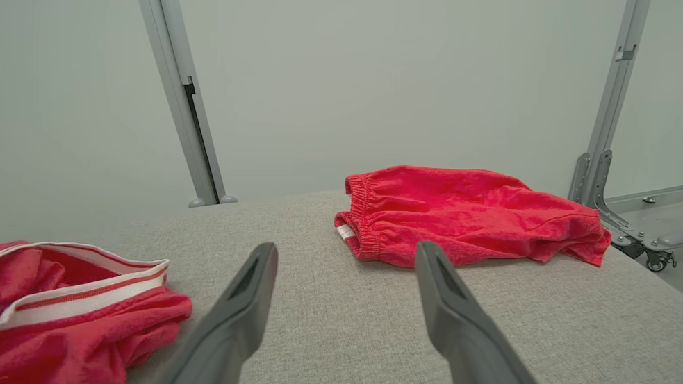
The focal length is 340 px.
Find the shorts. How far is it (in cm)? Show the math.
Location: (473, 214)
Endpoints: (335, 216), (598, 216)
Span in the image = 598 − 335 = 263 px
Actual span ≈ 24.1 cm
Depth = focal length × actual span ÷ span in the image = 340 × 24.1 ÷ 263 = 31.2 cm
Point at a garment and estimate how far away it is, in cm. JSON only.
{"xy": [35, 319], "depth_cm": 17.7}
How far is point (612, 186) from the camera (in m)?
0.983
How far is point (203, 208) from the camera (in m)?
0.463
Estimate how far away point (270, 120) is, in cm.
74.5
